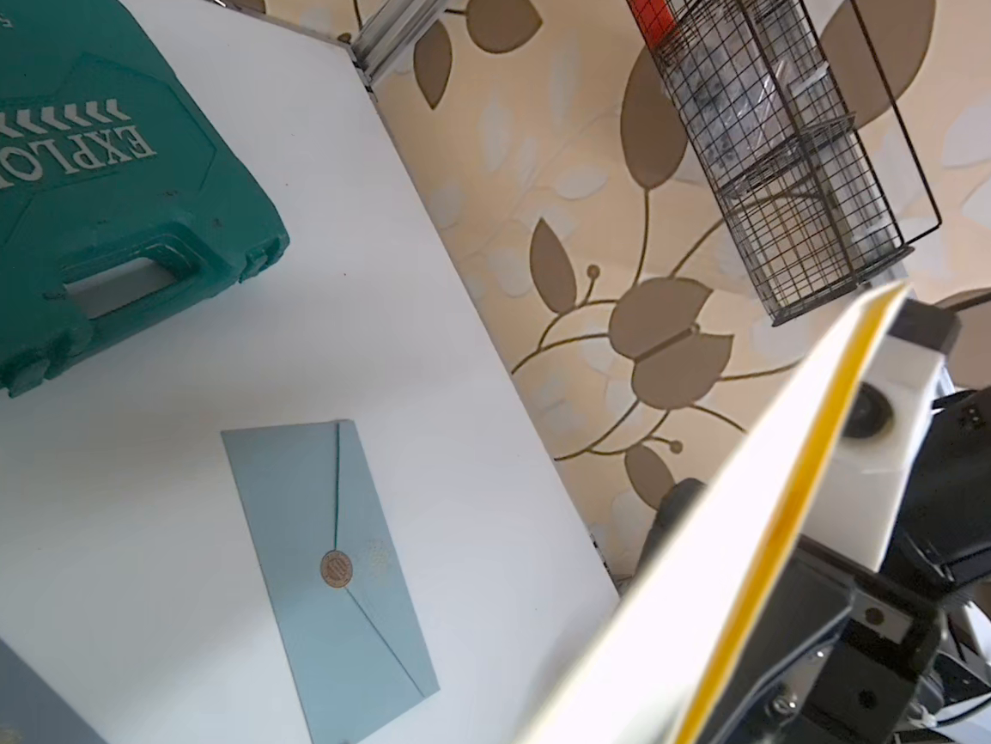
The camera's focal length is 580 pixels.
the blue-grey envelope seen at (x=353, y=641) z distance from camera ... 418 millimetres
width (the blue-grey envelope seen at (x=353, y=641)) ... 101 millimetres
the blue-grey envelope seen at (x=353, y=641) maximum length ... 219 millimetres
